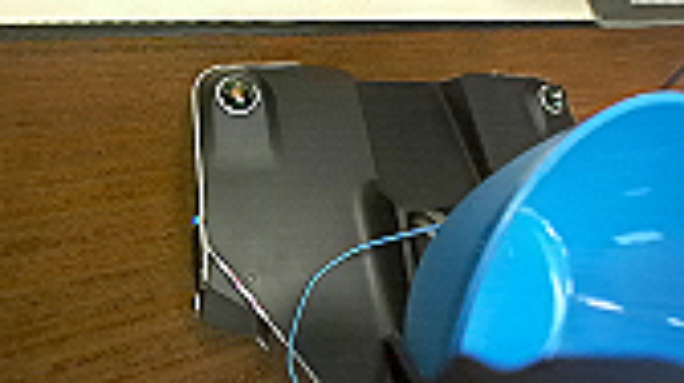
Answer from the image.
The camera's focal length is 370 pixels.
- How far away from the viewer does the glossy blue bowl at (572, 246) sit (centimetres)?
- 18.4cm
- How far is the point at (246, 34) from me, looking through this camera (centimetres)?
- 79.6cm
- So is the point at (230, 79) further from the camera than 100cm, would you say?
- No
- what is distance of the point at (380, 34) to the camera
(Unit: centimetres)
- 80.2cm
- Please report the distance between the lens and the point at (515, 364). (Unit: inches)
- 6.6in
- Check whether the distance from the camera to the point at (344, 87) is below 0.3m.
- No
